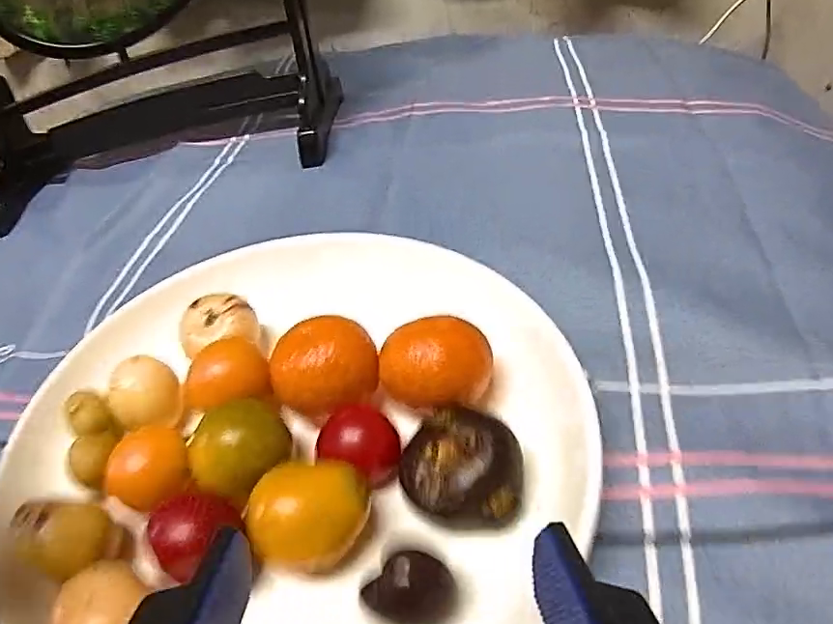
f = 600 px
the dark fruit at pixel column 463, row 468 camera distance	0.20 metres
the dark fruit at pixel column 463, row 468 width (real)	0.04 metres
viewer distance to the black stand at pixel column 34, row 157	0.51 metres
